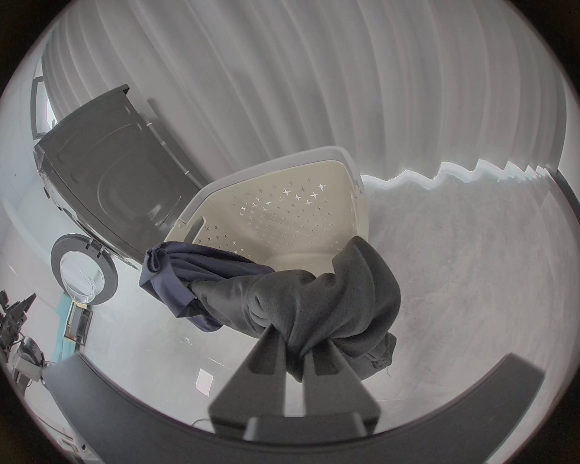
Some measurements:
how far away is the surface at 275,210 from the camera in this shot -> 401 mm
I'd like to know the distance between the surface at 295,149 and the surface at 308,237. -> 349 mm
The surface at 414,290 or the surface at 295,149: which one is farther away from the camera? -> the surface at 295,149
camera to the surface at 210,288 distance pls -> 188 mm
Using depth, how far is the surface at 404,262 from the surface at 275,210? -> 410 mm
